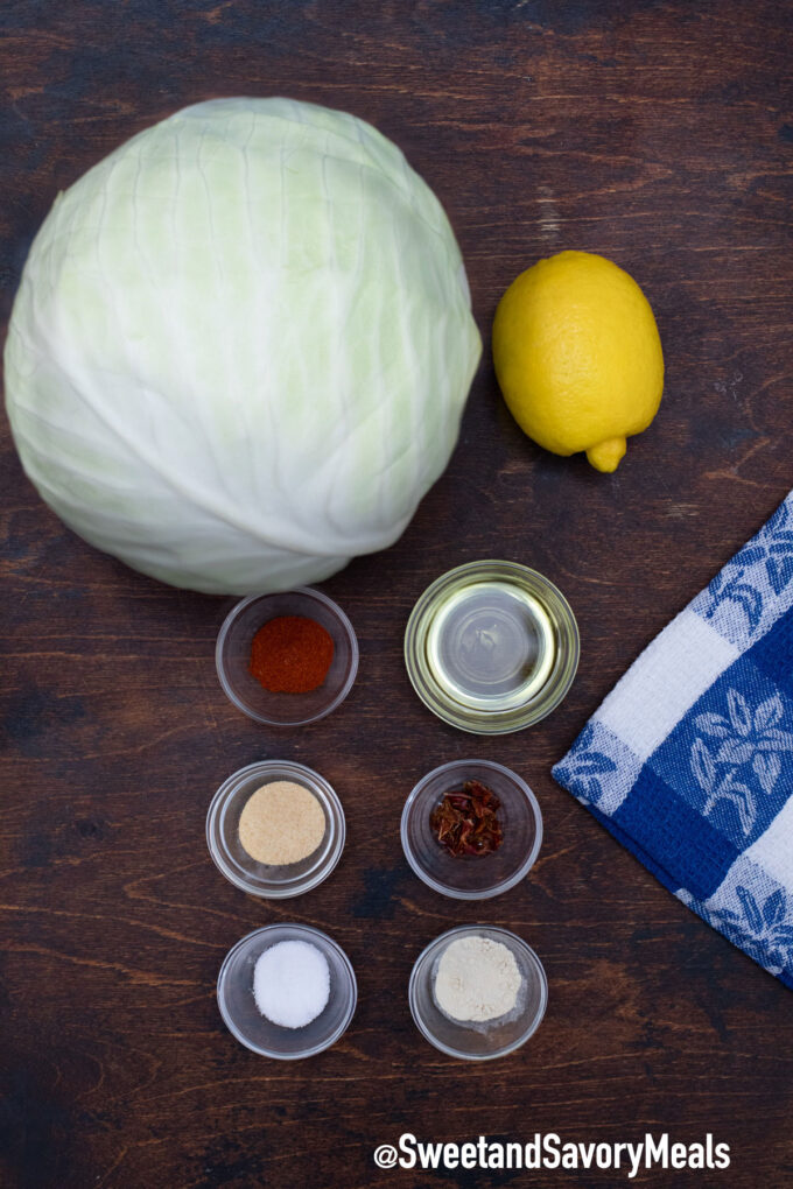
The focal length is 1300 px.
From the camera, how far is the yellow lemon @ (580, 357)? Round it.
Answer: 20 inches.
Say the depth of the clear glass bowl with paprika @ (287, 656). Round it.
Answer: 22 inches.
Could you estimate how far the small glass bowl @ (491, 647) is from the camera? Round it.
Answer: 23 inches.
